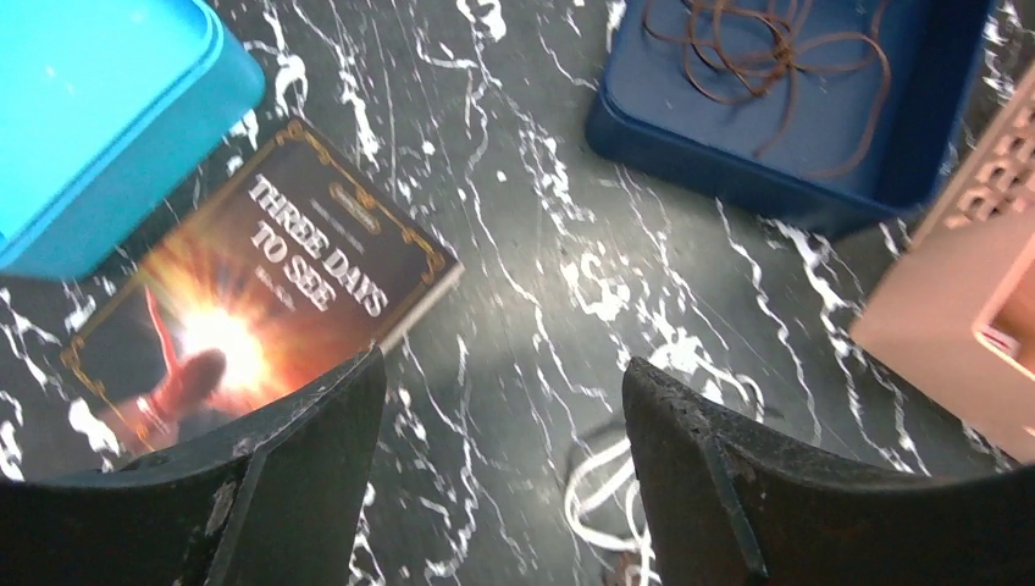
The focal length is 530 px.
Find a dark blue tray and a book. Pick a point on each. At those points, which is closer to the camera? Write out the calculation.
Dark blue tray: pixel (680, 137), depth ≈ 27.4 cm
Book: pixel (295, 275), depth ≈ 31.0 cm
Compare the depths: 27.4 < 31.0
Answer: dark blue tray
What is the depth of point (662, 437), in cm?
10.8
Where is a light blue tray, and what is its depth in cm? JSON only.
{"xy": [134, 79], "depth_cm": 32.9}
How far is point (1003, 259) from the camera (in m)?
0.246
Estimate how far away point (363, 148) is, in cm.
32.9
